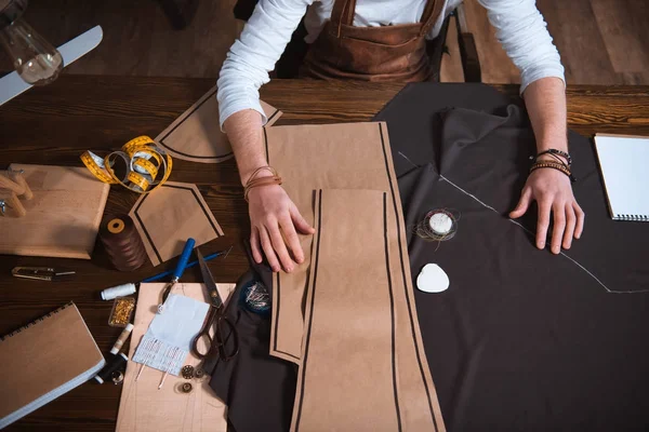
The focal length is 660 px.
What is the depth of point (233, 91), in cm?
127.4
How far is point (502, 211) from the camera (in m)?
1.209
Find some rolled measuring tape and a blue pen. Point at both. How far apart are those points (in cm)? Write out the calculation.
Rolled measuring tape: pixel (133, 165), depth ≈ 120.6 cm
Blue pen: pixel (187, 267), depth ≈ 115.2 cm
Difference in the image plane ≈ 21.3 cm
Depth difference = 120.6 - 115.2 = 5.4 cm
Straight-line distance = √(difference in the image plane² + depth difference²) = √(21.3² + 5.4²) = 22.0 cm
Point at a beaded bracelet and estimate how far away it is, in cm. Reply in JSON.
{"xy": [554, 167], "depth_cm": 122.2}
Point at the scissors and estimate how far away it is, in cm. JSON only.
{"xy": [213, 320], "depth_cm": 110.6}
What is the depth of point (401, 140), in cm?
128.4
